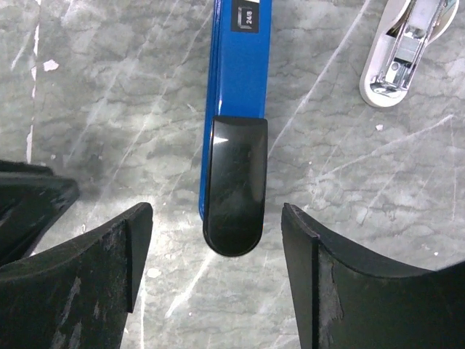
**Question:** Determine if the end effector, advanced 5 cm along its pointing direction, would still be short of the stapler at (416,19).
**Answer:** Yes.

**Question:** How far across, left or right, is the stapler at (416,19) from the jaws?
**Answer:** About 10.6 cm right.

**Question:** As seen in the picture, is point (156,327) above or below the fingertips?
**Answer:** Point (156,327) appears below the fingertips in the picture.

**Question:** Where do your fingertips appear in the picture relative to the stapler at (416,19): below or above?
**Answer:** In the picture, the fingertips are below the stapler at (416,19).

